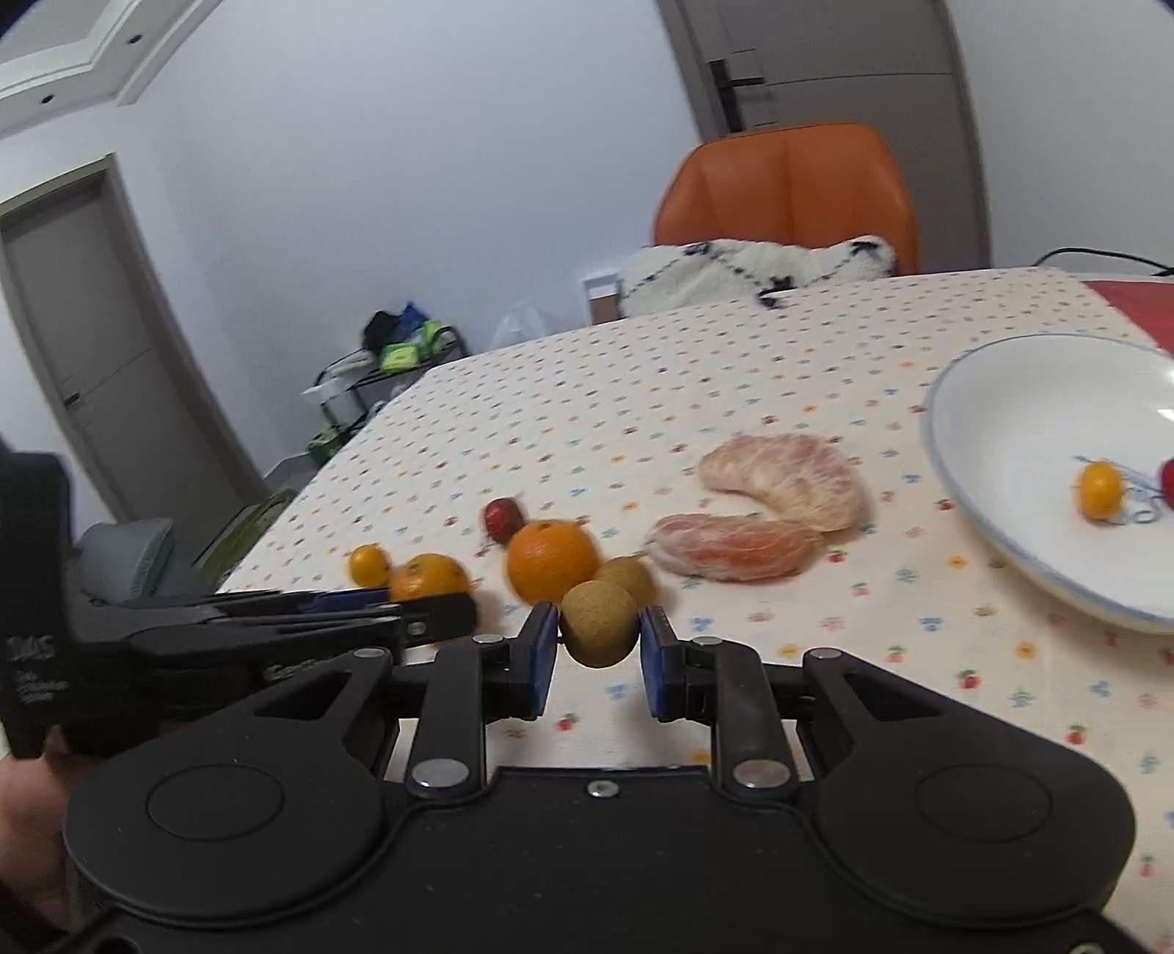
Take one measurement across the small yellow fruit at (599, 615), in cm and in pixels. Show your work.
Actual span ~ 2.2 cm
Endpoints: (599, 580), (599, 668)
Span in the image = 668 - 580 = 88 px
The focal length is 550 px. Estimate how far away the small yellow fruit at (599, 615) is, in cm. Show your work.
Distance from the camera = focal length * actual span / span in the image = 550 * 2.2 / 88 = 13.8 cm
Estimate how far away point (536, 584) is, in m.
0.22
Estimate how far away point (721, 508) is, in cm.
26.2
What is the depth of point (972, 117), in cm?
109.6
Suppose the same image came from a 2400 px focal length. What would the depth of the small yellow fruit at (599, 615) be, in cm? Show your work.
Distance from the camera = focal length * actual span / span in the image = 2400 * 2.2 / 88 = 60.0 cm
